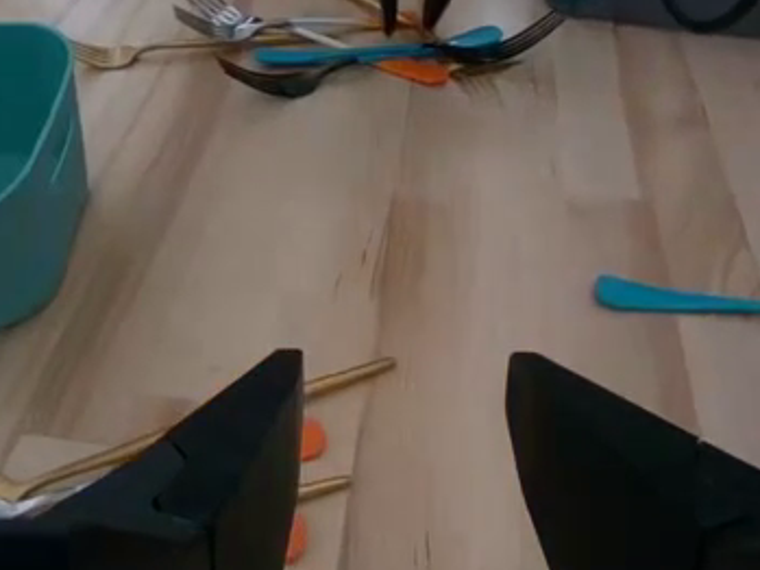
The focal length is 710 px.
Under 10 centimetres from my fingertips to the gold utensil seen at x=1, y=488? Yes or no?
No

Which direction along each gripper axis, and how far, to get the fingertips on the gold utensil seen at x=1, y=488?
Left by 14.3 centimetres, down by 11.4 centimetres and forward by 12.4 centimetres

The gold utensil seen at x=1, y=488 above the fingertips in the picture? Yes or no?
No

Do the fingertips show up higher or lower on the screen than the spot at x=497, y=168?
Lower

